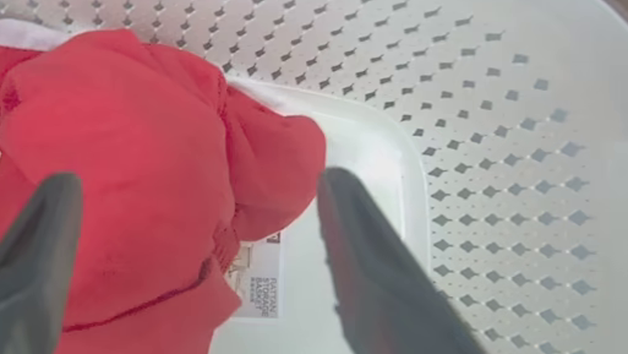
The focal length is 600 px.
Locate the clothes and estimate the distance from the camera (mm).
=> (134, 180), 187 mm
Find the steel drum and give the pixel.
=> This photo doesn't show any steel drum.
